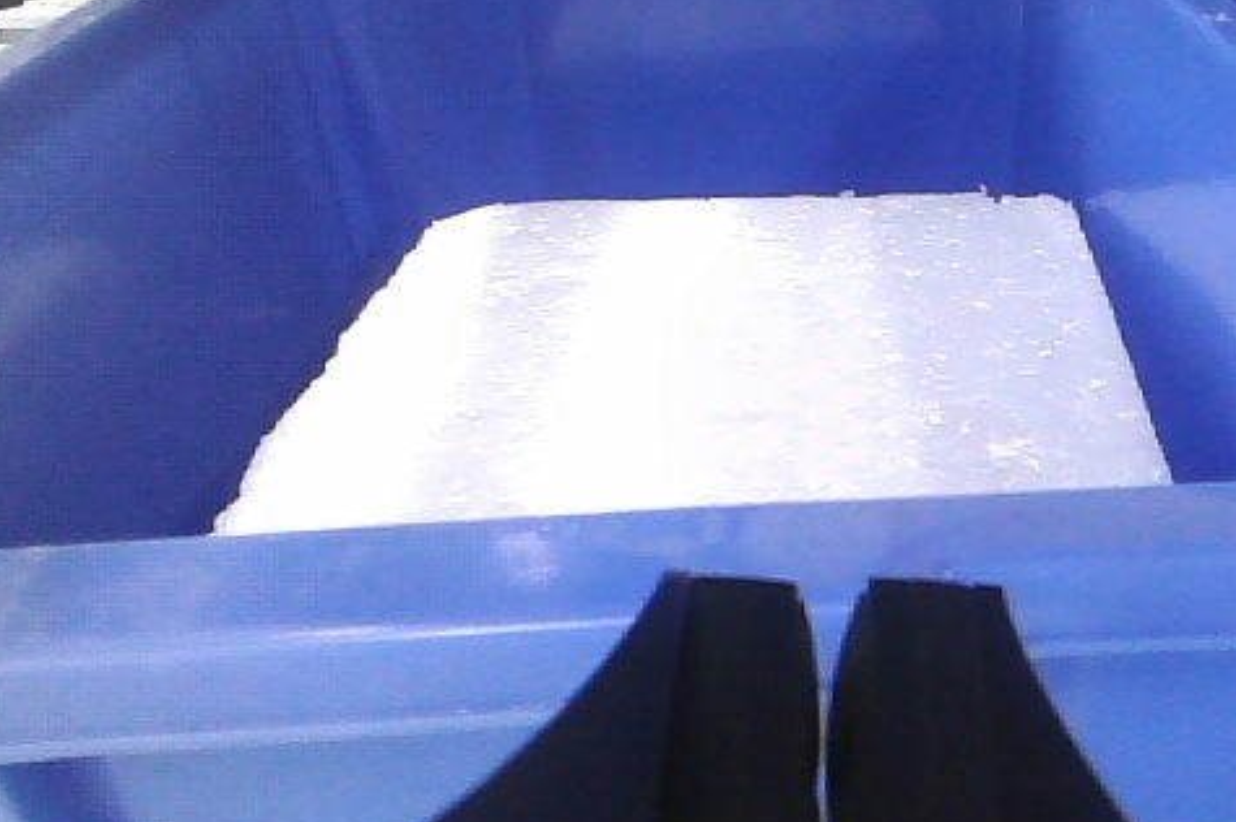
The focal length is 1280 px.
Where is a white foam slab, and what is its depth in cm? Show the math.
Pixel: (719, 352)
Edge pixels: (320, 372), (1118, 329)
Size in the image = √((1118 − 320)² + (372 − 329)²) = 799 px
Actual size ≈ 24.9 cm
Distance = focal length × actual size / size in the image = 1280 × 24.9 / 799 = 39.9 cm
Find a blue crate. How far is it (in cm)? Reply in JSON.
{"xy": [573, 620], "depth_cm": 15.3}
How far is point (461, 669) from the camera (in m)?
0.155
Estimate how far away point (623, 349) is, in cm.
39.9
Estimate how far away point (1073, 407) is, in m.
0.367
